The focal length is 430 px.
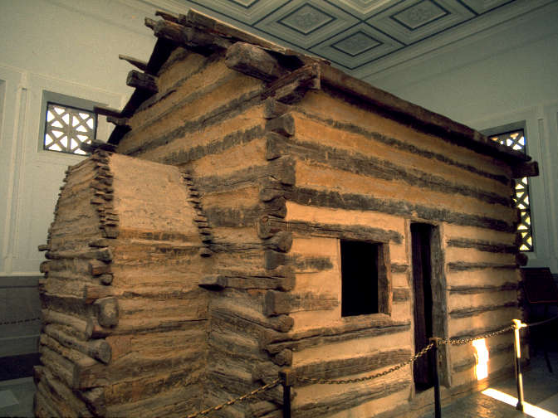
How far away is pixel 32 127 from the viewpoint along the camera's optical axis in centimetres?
791

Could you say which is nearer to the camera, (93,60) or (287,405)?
(287,405)

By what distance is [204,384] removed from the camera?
4.74m

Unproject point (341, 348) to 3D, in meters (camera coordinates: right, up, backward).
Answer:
(0.68, -1.52, -4.64)

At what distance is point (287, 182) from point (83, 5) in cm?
708

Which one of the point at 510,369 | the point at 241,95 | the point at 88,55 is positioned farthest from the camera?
the point at 88,55

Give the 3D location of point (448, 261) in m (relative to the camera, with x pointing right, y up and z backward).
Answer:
(2.49, -0.77, -6.21)

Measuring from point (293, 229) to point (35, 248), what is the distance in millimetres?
5748

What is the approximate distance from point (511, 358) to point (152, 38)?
9.60 meters

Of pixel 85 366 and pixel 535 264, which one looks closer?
pixel 85 366

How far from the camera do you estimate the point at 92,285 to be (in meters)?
4.15

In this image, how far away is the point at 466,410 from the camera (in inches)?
216

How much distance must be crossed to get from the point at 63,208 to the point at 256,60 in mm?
3165

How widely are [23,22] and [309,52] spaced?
7078 millimetres

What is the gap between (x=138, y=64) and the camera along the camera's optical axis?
22.2ft

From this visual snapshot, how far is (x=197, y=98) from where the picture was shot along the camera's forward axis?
5.72 metres

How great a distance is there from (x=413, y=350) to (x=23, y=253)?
6720 millimetres

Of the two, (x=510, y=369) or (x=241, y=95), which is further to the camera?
(x=510, y=369)

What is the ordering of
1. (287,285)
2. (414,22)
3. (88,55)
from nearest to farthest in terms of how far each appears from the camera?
(287,285), (88,55), (414,22)

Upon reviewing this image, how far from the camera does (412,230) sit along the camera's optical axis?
6.28m

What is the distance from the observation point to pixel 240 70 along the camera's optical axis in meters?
4.25

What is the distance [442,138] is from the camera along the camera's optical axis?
20.9 ft

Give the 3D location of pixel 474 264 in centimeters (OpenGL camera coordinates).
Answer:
(307, -88, -665)
